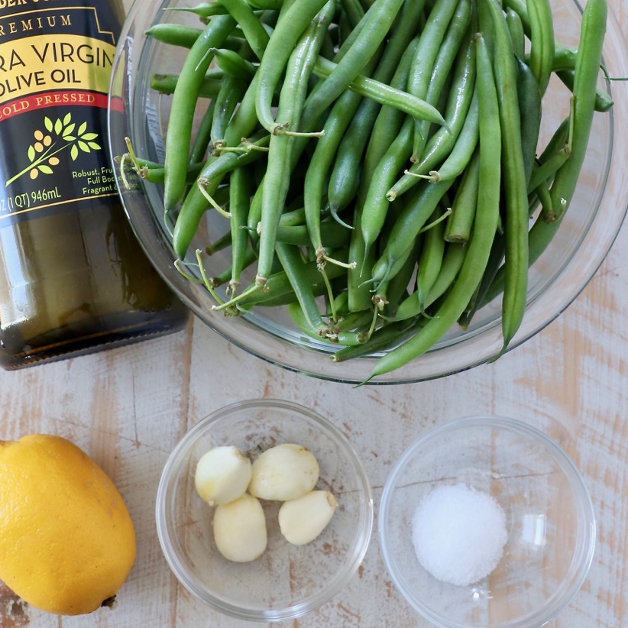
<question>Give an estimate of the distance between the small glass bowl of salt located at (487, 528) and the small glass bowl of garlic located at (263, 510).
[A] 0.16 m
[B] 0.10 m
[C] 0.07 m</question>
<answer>B</answer>
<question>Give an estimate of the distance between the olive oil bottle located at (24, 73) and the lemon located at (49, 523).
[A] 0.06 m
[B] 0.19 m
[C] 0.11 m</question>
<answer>B</answer>
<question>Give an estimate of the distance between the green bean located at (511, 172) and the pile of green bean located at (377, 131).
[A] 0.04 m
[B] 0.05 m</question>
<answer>B</answer>
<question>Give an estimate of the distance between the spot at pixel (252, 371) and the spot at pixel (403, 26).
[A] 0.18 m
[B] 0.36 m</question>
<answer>A</answer>
